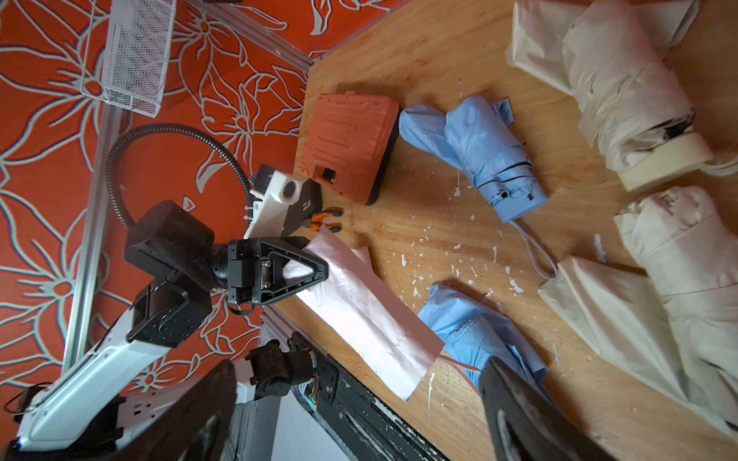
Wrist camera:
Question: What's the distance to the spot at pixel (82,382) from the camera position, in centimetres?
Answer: About 31.8 centimetres

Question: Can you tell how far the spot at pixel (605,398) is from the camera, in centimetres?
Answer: About 25.2 centimetres

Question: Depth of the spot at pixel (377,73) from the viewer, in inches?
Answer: About 22.4 inches

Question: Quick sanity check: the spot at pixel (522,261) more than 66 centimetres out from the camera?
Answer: No

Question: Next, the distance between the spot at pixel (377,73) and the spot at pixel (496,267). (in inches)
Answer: About 17.8 inches

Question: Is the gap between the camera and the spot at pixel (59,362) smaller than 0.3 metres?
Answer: No

